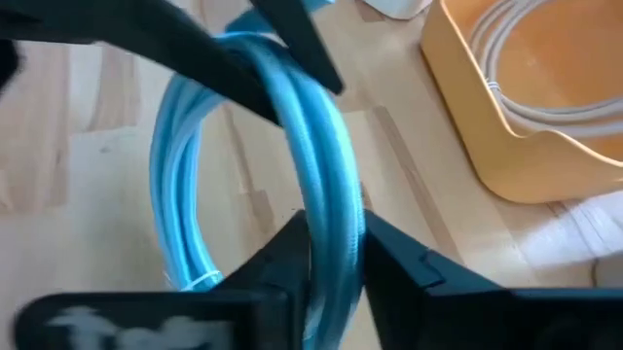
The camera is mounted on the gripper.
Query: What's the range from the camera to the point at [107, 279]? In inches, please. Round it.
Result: 6 in.
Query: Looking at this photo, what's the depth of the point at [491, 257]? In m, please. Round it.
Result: 0.20 m.
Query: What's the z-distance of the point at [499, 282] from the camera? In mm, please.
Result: 197 mm.
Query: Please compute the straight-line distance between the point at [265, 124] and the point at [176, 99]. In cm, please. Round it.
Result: 12 cm.
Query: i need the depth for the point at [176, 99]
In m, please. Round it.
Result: 0.11 m.
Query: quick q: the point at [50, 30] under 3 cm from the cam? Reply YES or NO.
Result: NO.
